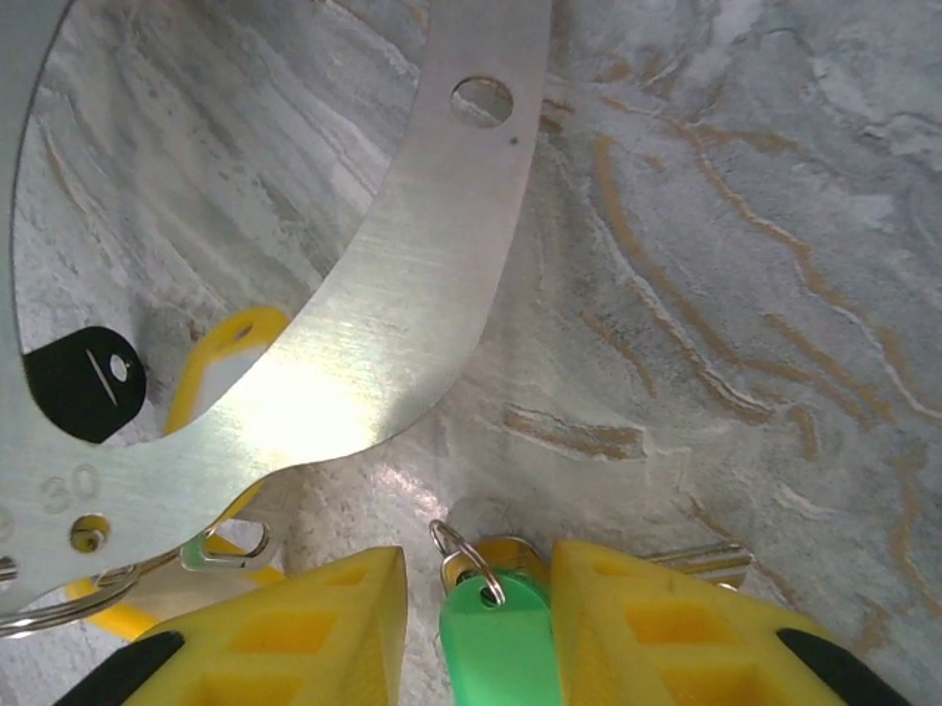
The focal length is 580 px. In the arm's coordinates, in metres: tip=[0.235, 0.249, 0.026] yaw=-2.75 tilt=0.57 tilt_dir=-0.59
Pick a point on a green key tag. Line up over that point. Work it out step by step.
Green key tag: pixel (498, 646)
Going straight down, the gripper lands at: (486, 563)
Error right in the image ≈ 0.002 m
Error up in the image ≈ -0.013 m
Image right, in the arm's axes = (cos(yaw), sin(yaw)) = (cos(-2.75), sin(-2.75)) = (-0.924, -0.382)
Image up, in the arm's axes = (-sin(yaw), cos(yaw)) = (0.382, -0.924)
Move = error right × image right + error up × image up = 0.002 × (-0.924, -0.382) + (-0.013) × (0.382, -0.924) = (-0.007, 0.011) m
Target = tip + move = (0.235, 0.249) + (-0.007, 0.011) = (0.228, 0.260) m
Length of the move = √((-0.007)² + 0.011²) = 0.013 m
Lined up already (within 0.02 m)? 0.013 < 0.02, so yes
